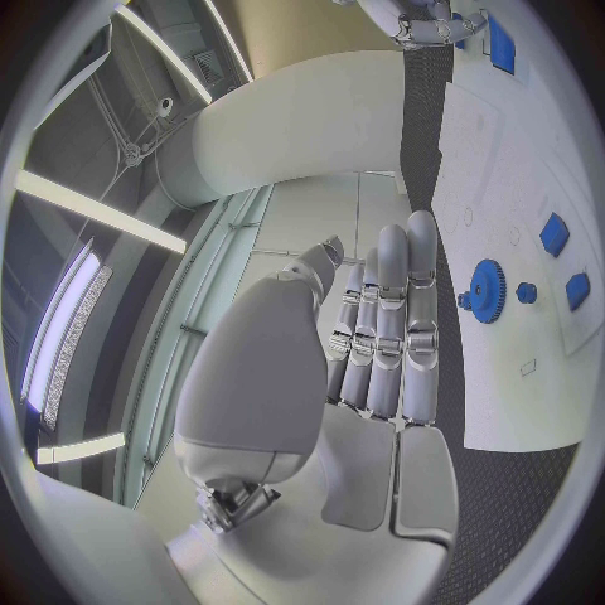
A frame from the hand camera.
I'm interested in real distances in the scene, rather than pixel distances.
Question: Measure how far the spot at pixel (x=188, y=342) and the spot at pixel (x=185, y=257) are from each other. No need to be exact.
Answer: They're about 25 inches apart.

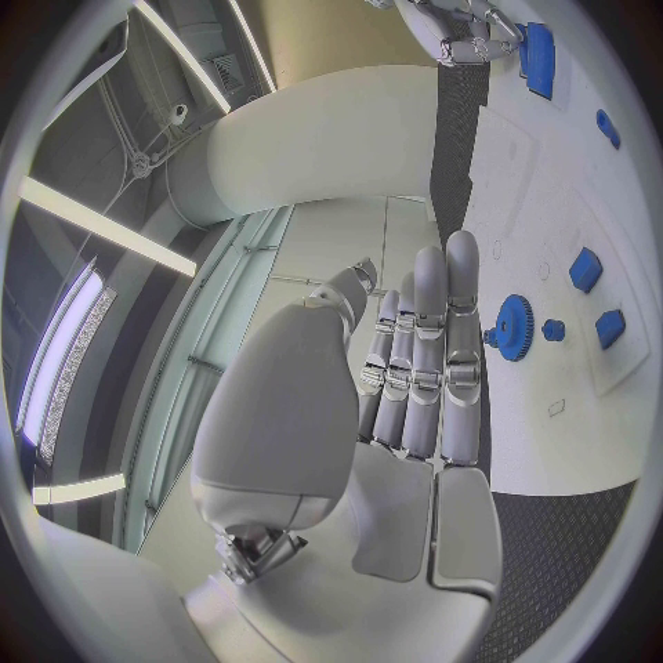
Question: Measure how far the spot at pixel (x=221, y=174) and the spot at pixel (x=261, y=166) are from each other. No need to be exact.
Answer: They're about 15 inches apart.

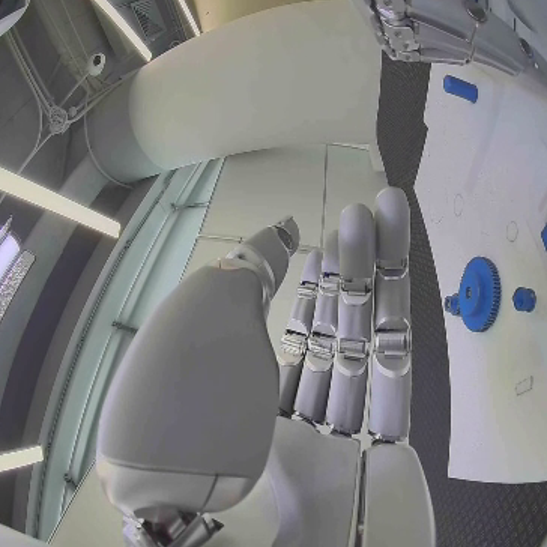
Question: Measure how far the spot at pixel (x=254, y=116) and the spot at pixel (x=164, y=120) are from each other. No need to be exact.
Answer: They're about 25 inches apart.

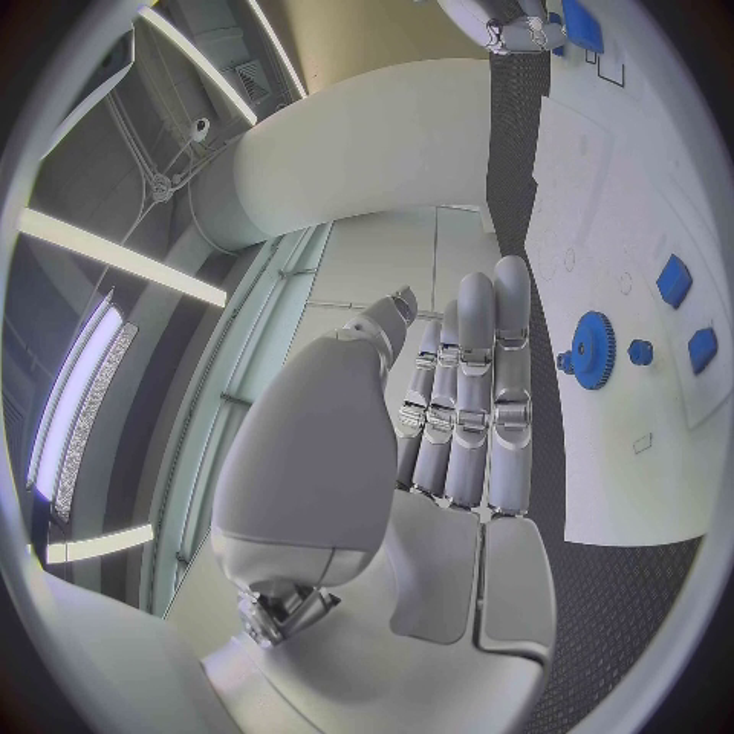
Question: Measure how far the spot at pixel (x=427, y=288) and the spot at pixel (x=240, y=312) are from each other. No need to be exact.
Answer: They're about 58 inches apart.

